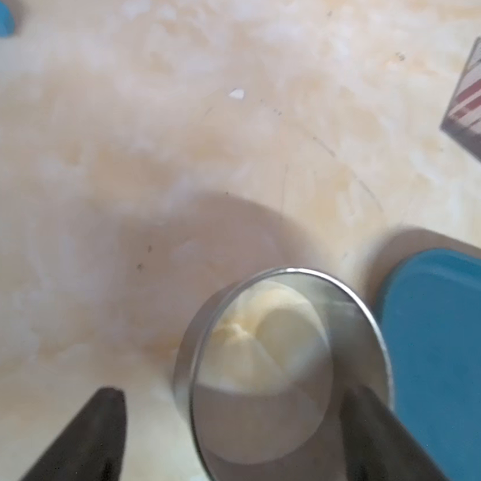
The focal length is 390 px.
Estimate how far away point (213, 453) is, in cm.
14.0
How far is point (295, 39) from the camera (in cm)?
19.2
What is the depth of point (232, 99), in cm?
17.4
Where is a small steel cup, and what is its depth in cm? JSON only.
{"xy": [267, 440], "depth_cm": 14.6}
